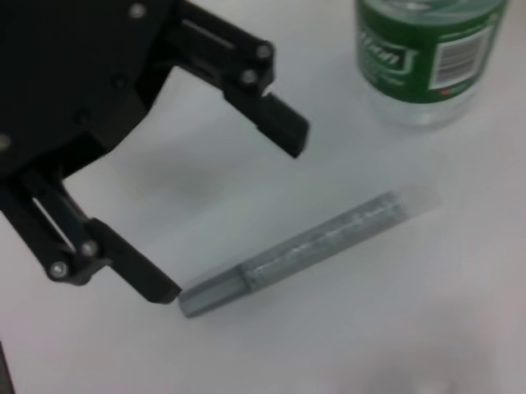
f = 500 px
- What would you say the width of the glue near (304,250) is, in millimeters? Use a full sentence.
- The physical width of the glue near (304,250) comes out to 15 millimeters.
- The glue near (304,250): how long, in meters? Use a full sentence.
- At its longest, the glue near (304,250) measures roughly 0.128 meters.
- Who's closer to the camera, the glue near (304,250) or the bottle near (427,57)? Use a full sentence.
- Between the glue near (304,250) and the bottle near (427,57), the lens is nearest to the bottle.
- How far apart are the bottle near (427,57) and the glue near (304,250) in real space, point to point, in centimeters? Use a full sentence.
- The direct distance between the bottle near (427,57) and the glue near (304,250) works out to 9.6 centimeters.
